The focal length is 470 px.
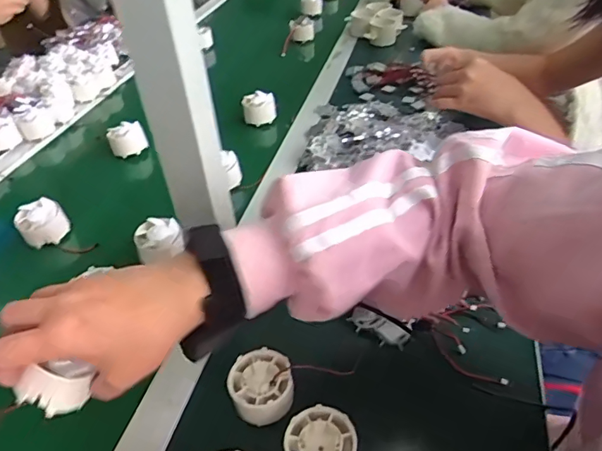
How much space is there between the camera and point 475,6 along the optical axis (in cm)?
120.8

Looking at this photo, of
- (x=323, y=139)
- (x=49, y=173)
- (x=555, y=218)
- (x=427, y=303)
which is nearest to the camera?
(x=555, y=218)

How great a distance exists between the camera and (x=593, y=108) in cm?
90.0

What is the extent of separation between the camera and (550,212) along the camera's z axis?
26.3 cm

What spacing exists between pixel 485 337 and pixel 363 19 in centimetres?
85.2

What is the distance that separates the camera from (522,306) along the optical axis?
0.312 m

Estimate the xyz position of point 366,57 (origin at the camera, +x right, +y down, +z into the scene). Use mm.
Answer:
(148, -381, 1053)

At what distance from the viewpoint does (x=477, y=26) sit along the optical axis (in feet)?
3.003

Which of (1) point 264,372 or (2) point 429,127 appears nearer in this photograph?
(1) point 264,372

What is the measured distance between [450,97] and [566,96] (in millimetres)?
422

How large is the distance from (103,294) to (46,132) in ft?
2.113

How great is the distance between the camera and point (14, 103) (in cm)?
84.5

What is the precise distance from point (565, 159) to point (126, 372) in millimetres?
302

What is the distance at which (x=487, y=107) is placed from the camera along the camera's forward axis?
0.581 meters

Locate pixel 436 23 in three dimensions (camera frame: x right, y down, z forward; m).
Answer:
(0.291, -0.435, 1.005)

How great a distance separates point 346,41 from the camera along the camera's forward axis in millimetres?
1068

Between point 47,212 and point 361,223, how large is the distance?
1.497 ft

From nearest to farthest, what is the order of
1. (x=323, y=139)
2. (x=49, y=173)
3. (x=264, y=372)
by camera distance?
(x=264, y=372)
(x=323, y=139)
(x=49, y=173)

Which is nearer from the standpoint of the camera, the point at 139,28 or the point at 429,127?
the point at 139,28

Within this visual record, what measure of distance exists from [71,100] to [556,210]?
87.1 cm

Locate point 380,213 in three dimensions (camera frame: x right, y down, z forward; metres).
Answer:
(0.054, -0.008, 0.315)

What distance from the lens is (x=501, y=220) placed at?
28.3cm

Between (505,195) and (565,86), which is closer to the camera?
(505,195)
